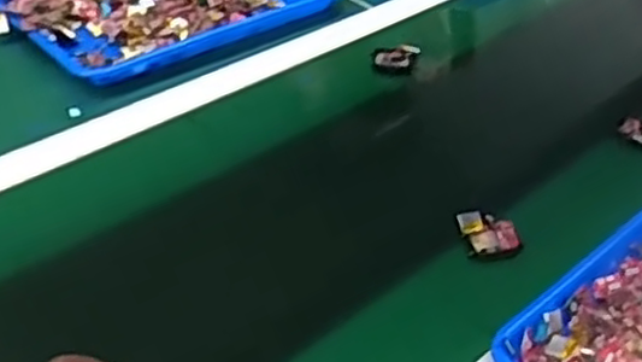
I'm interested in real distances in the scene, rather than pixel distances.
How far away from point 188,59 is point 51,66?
5.11 inches

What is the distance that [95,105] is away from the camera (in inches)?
32.45

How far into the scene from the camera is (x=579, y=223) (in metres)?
0.88

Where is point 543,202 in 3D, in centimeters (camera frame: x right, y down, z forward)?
(25.8, 2.4, 90.3)

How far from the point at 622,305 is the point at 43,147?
0.54m

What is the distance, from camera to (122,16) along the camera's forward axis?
0.92 metres

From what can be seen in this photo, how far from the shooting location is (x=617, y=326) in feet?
1.79

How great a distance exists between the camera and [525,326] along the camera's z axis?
0.55 metres

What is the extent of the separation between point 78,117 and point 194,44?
150mm

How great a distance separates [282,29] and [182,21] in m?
0.11

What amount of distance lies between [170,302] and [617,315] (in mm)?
527

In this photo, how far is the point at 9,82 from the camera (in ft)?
2.79

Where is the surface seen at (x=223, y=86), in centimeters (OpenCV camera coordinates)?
(-9.5, -9.4, 85.7)

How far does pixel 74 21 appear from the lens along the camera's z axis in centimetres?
91.9

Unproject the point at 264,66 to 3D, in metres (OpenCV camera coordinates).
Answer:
(-0.055, -0.118, 0.881)

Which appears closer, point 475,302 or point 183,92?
point 475,302

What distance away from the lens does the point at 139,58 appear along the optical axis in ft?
2.85

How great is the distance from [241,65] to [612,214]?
1.406 feet

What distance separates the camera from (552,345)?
55.3 centimetres
